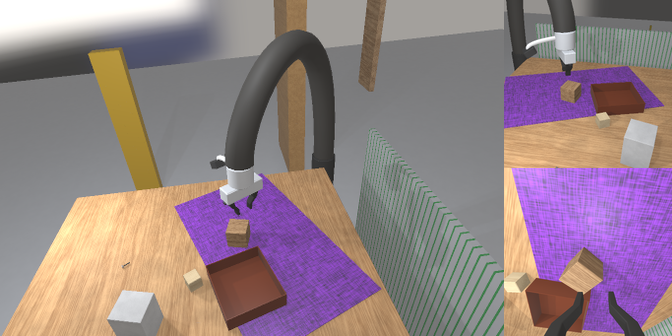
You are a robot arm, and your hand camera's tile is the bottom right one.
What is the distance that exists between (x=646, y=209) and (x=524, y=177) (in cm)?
20.6

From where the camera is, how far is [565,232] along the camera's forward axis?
19.3 centimetres

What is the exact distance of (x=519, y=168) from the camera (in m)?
0.156

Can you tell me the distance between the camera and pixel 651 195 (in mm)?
140

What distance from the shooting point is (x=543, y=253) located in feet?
0.740

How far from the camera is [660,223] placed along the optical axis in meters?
0.156

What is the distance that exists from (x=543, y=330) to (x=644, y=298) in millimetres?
439

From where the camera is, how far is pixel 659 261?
0.192 meters

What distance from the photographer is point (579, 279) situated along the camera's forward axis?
6.66 inches

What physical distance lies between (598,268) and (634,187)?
0.151 metres

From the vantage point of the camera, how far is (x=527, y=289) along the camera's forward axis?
0.769 ft

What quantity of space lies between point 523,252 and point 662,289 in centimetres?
36.5

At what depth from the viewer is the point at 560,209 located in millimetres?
174

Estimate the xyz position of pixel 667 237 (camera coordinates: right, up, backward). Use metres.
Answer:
(0.158, 0.029, -0.165)

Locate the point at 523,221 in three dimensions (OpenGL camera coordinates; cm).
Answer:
(-12.5, 6.0, -19.8)

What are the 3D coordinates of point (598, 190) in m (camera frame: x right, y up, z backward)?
(0.018, 0.100, -0.150)

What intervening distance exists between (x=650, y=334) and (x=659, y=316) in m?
0.297
